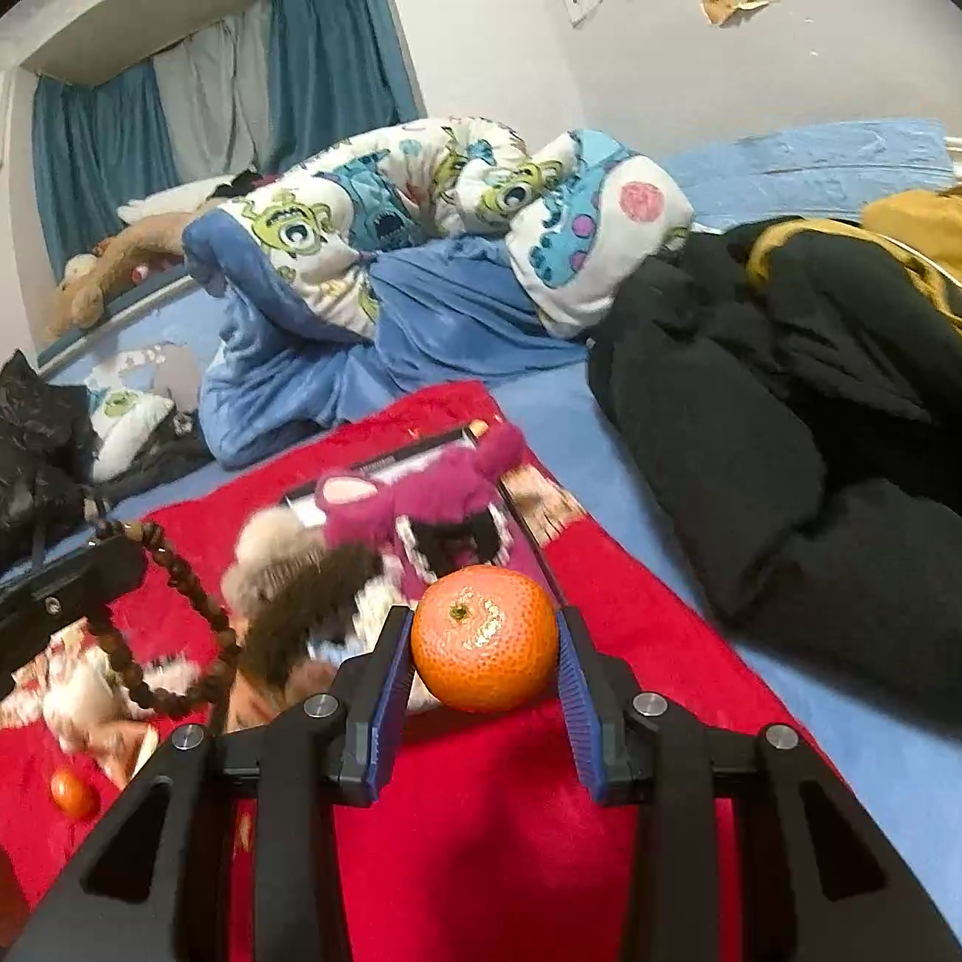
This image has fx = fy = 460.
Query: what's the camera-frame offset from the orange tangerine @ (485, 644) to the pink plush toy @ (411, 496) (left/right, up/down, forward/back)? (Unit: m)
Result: 0.048 m left; 0.035 m up; 0.207 m forward
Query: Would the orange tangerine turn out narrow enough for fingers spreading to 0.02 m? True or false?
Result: false
